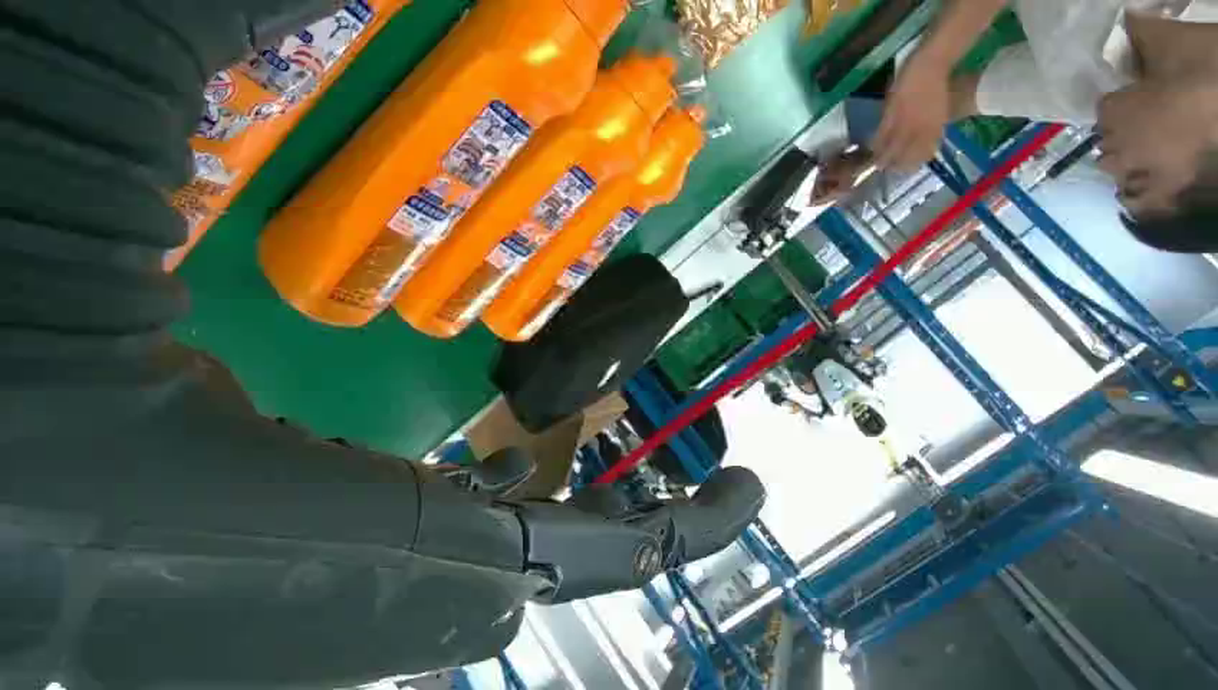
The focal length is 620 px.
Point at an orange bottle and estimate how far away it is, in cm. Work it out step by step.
Position in the image: (565, 265)
Endpoints: (503, 337), (700, 124)
Size in the image = √((700 - 503)² + (337 - 124)²) = 290 px
Real size ≈ 27.0 cm
Distance = focal length × real size / size in the image = 620 × 27.0 / 290 = 57.7 cm
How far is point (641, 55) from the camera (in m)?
0.456
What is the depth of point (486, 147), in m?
0.365
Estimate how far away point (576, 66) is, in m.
0.354
